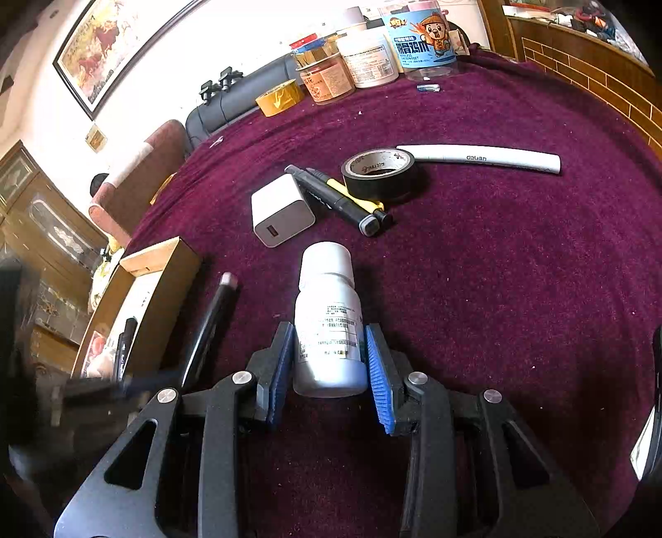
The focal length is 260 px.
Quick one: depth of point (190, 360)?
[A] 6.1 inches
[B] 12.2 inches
A
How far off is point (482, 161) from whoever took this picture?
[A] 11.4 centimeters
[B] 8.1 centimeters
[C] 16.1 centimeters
C
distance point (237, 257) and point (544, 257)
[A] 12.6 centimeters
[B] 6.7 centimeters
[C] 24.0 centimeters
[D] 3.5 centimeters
C
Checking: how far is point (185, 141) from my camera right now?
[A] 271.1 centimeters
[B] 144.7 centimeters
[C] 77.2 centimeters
B
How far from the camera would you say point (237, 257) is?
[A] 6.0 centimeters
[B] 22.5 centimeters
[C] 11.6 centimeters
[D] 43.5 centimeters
B
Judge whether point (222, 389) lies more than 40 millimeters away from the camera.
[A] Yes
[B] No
A
